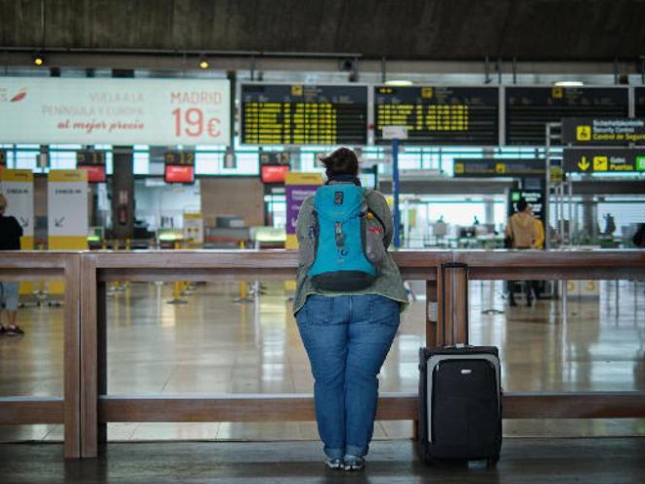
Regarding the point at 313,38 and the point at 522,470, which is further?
the point at 313,38

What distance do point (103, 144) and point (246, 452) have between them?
7445 millimetres

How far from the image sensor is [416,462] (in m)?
4.29

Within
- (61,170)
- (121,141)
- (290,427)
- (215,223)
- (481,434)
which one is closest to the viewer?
(481,434)

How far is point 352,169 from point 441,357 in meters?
0.92

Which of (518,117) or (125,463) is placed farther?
(518,117)

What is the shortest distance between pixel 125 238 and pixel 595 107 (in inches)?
533

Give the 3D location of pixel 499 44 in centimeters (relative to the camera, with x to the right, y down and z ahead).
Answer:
(235, -261, 1234)

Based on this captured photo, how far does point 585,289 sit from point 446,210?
32.8ft

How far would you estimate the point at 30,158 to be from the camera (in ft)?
92.2

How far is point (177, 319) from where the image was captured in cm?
1182

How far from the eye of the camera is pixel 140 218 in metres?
31.4

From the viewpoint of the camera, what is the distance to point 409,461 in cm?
431

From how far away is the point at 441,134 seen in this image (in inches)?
460

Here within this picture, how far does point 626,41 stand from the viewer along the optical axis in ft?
40.7

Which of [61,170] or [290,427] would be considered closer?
[290,427]

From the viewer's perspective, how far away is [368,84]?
38.1 ft

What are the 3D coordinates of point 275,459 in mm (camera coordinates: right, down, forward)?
(-220, 1006, 4335)

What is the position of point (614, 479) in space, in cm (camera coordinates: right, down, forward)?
(123, 100, 393)

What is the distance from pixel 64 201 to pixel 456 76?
6415 millimetres

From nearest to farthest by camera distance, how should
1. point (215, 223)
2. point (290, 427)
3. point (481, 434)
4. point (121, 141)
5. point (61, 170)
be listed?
point (481, 434)
point (290, 427)
point (121, 141)
point (61, 170)
point (215, 223)

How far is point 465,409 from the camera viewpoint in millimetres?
4082

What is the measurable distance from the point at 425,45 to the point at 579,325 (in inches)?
164
